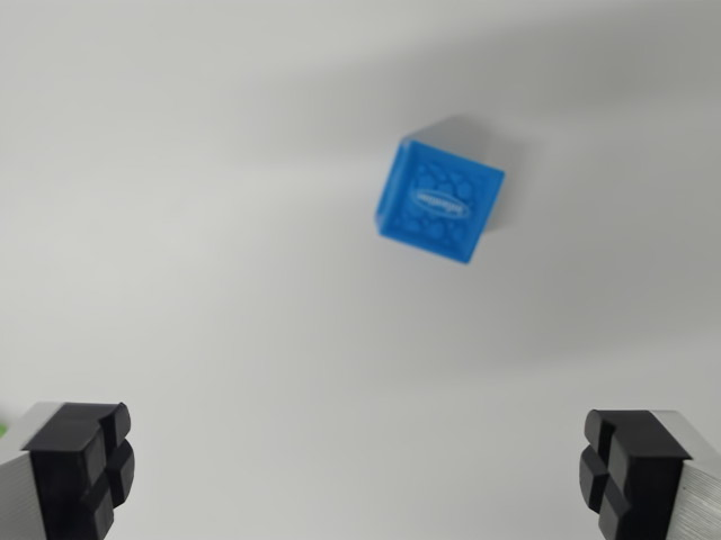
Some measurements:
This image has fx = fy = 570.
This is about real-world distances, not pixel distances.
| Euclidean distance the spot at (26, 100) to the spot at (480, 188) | 26.8 cm. |
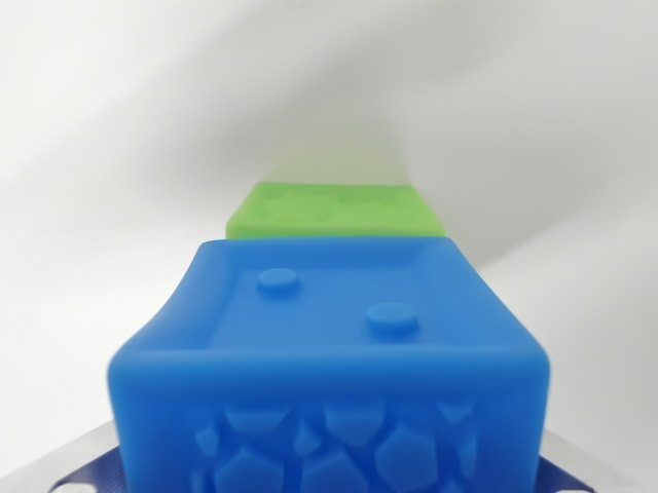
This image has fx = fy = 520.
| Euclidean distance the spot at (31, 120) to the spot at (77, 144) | 1.6 cm. |
